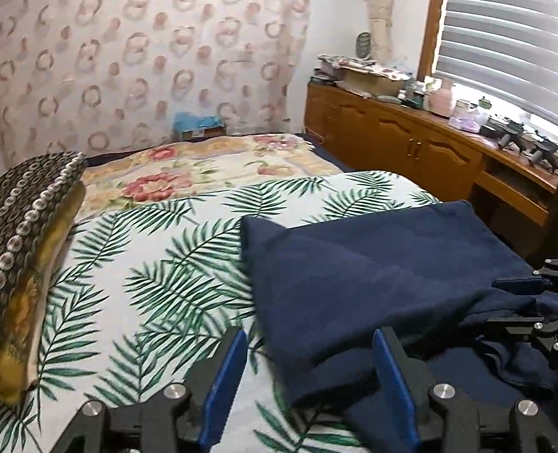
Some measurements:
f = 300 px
Could you estimate how far the fern-print sheet @ 146,285 is from the camera?
A: 16.0 inches
B: 10.5 inches
B
If I'm looking through this camera, how far away is the spot at 188,343?
A: 8.6 inches
B: 2.2 inches
C: 4.4 inches
A
What's the distance from my viewpoint to the spot at 501,316?
A: 32.6 inches
B: 15.5 inches
C: 7.4 inches
C
how far away is the floral cover @ 199,169 from the wooden cabinet @ 411,150
A: 42.1 inches
B: 24.3 inches
C: 14.0 inches
A
How far back from the lens is the floral cover @ 199,169?
A: 45.8 inches
B: 5.4 inches
C: 22.4 inches
D: 11.0 inches
A
The fern-print sheet @ 146,285 to the spot at 449,77, how far?
A: 126.4 inches
B: 80.6 inches
C: 32.8 inches
D: 51.4 inches
B
What's the distance from my viewpoint to the wooden cabinet @ 411,150?
A: 32.7 inches
B: 56.6 inches
B
Can you tell if the spot at 143,410 is more than 6 inches away from the camera?
A: No
B: Yes
A
